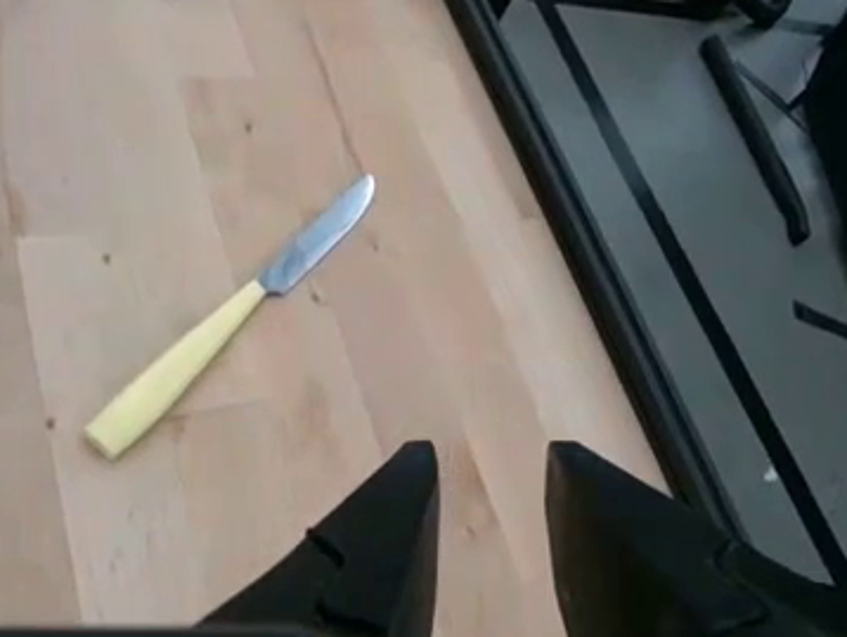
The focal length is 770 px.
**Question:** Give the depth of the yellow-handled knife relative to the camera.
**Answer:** Around 0.363 m

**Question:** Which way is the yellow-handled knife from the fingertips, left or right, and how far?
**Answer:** 0.095 m left

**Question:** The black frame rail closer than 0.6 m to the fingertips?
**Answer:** Yes

